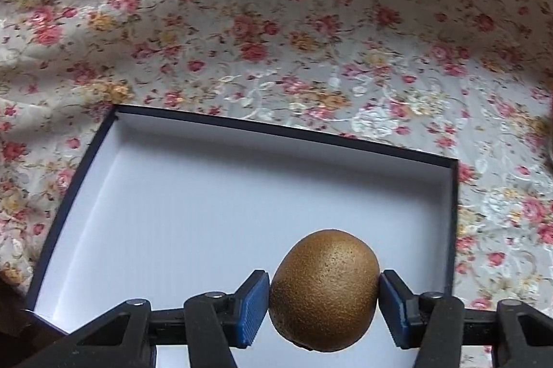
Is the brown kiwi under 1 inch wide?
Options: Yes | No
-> No
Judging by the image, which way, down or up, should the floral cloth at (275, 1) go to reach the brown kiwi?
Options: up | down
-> down
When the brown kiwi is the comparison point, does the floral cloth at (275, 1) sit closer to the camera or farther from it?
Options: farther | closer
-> farther
